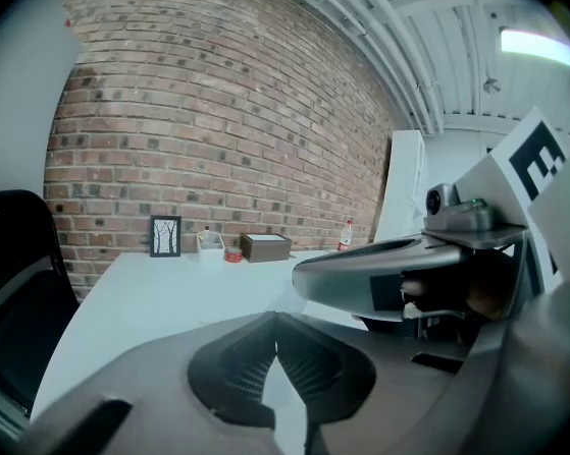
The distance from the camera to point <408, 209> comes out to 41 inches.
The distance of point <408, 209> from point <316, 232> is about 32 inches.
Looking at point <393, 202> and point <244, 224>, the camera sits closer to point <244, 224>.
The depth of point <368, 162> is 41 inches.
The distance from point <172, 140> to point <393, 202> is 58 inches.
Of point <223, 222> and point <316, 232>, the camera is closer to point <223, 222>.
The camera sees point <172, 140> at a depth of 16 inches.
Point <368, 162> and point <244, 224> sit about 40 inches from each other.
